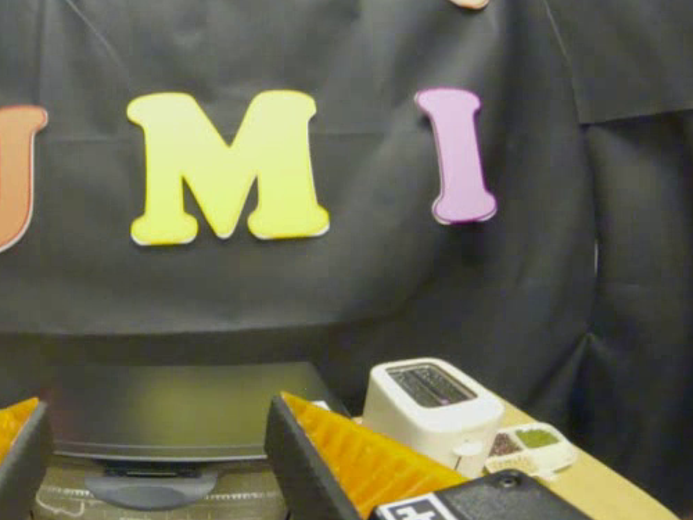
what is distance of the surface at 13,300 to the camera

0.584 m

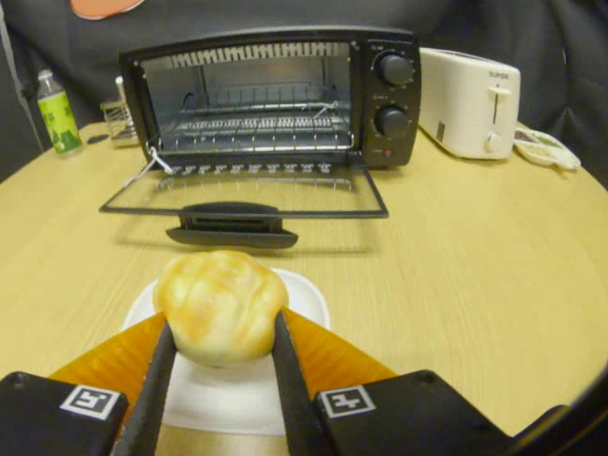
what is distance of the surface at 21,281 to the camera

0.204 m

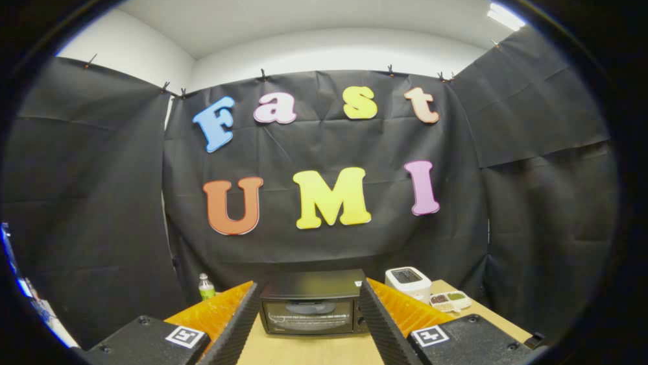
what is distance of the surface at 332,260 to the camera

0.883 m

